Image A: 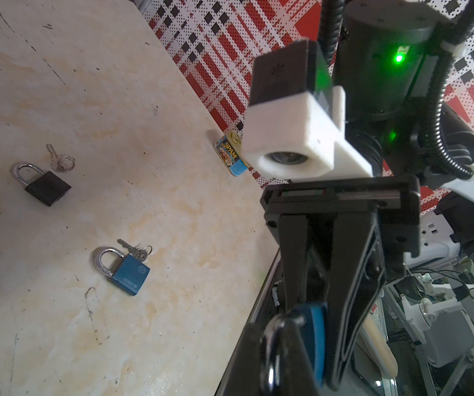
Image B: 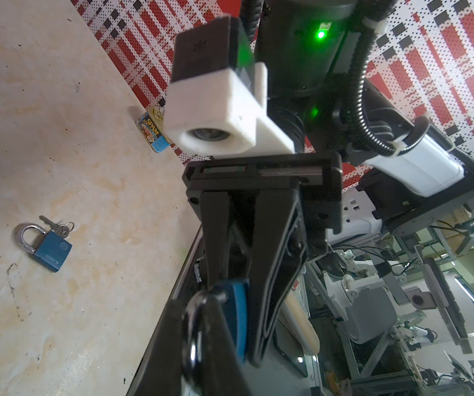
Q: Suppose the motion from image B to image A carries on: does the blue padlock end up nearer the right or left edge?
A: Right
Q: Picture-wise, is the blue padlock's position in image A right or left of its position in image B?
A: Right
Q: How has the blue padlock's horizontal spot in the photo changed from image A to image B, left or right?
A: Left
